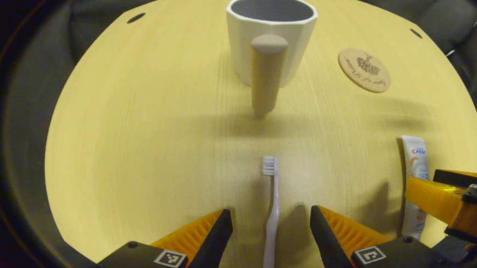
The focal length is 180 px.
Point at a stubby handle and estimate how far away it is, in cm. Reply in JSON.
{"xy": [269, 45], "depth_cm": 8.9}
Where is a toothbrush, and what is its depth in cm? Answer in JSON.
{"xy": [269, 164], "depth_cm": 16.4}
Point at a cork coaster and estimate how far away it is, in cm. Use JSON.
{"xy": [363, 67], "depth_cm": 22.3}
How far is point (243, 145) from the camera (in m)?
0.172
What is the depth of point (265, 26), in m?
0.107
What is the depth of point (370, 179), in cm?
16.7
